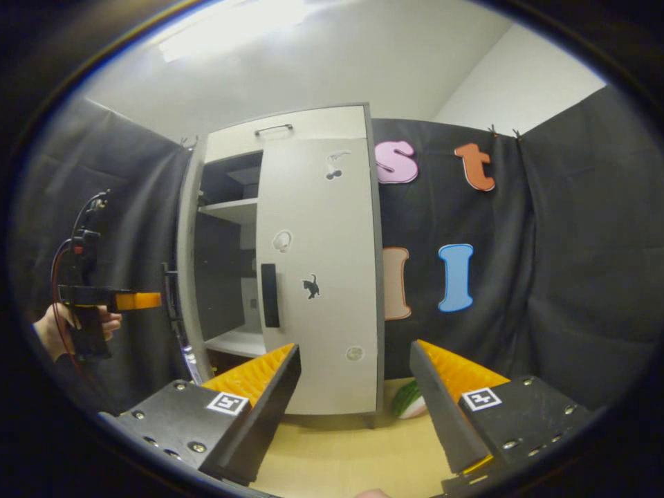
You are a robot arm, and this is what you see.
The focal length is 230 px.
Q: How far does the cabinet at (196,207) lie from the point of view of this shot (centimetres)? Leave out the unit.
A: 58.2
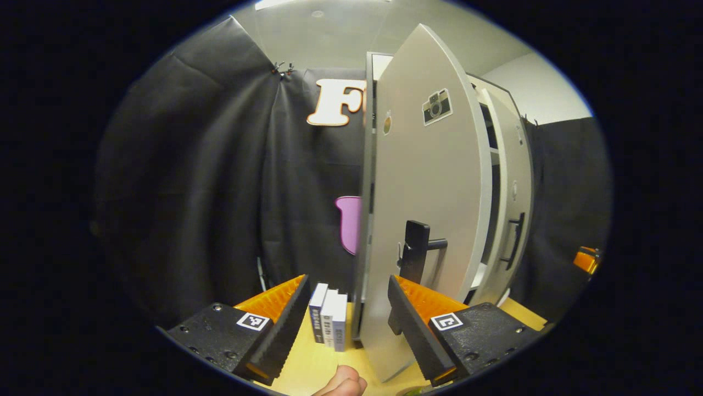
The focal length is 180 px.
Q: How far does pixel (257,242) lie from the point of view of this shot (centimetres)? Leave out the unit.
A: 62.0
